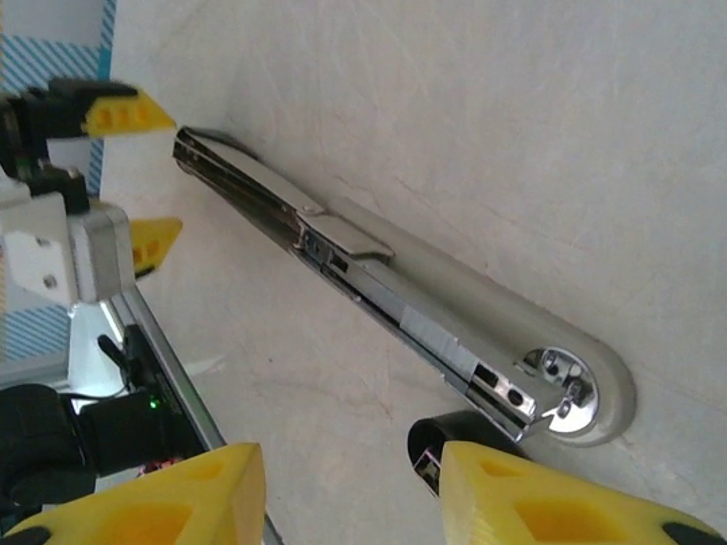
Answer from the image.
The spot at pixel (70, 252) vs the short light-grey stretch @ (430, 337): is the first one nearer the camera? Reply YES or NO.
NO
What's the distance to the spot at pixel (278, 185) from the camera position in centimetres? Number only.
26.4
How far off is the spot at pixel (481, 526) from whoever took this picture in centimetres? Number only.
6.7
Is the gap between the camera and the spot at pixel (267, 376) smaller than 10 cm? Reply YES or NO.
NO
